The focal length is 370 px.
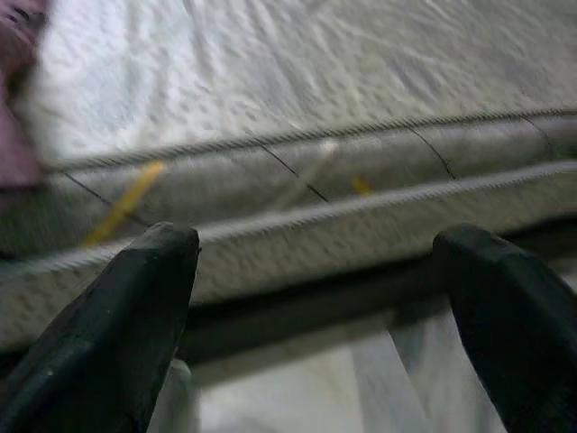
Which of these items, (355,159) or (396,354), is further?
(396,354)

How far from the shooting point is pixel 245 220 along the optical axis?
320 millimetres

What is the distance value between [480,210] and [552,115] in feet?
0.415

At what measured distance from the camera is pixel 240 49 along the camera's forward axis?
38.0 centimetres

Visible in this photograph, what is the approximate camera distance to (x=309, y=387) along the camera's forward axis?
570 mm

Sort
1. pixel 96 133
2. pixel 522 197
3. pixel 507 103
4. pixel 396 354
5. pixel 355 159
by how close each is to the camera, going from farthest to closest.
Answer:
pixel 396 354 → pixel 522 197 → pixel 507 103 → pixel 355 159 → pixel 96 133

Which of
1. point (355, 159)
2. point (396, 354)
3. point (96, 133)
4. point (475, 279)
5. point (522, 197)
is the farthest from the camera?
point (396, 354)

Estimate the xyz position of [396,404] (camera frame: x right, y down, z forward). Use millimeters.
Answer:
(170, 301, 577)

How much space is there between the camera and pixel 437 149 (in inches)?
13.91

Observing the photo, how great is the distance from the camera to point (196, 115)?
0.309m

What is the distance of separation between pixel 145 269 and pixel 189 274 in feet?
0.089

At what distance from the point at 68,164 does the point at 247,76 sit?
0.179 meters

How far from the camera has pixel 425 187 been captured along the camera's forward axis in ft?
1.221

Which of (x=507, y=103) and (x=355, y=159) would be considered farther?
(x=507, y=103)

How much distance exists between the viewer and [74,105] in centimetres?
29.4

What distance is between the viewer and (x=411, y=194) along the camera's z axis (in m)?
0.369

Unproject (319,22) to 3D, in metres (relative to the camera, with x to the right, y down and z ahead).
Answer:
(0.037, -0.229, 0.439)

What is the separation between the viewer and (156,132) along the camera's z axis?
0.291 meters

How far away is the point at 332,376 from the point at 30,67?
0.555 metres

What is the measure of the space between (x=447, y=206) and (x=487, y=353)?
365mm

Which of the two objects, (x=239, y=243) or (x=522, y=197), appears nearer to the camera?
(x=239, y=243)

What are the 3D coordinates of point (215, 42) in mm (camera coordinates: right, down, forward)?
(-77, -177, 381)

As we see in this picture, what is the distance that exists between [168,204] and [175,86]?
11.5 centimetres
